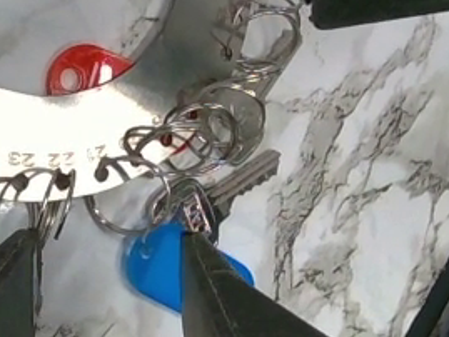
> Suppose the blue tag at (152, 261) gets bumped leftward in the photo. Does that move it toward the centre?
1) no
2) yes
1
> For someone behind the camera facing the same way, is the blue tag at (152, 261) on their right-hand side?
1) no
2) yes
1
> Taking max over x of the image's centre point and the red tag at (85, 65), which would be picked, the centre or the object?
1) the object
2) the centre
2
